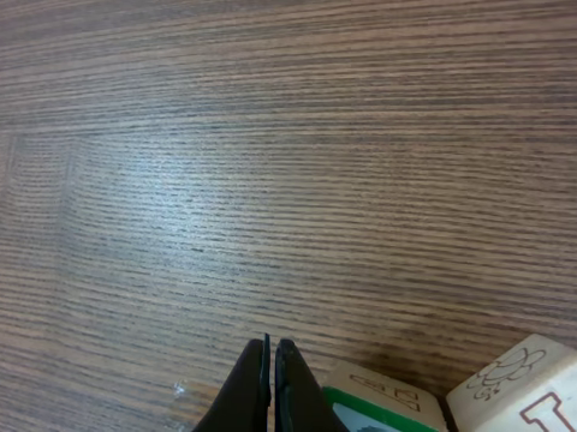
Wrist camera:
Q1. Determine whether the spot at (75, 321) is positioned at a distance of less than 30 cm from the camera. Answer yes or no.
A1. yes

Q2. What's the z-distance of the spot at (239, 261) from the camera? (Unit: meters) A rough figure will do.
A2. 0.13

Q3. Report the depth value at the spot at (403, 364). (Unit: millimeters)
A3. 117

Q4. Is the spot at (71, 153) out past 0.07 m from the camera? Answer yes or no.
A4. yes

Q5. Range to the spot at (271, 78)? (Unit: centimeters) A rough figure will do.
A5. 14

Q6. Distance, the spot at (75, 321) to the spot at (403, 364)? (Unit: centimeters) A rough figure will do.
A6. 12

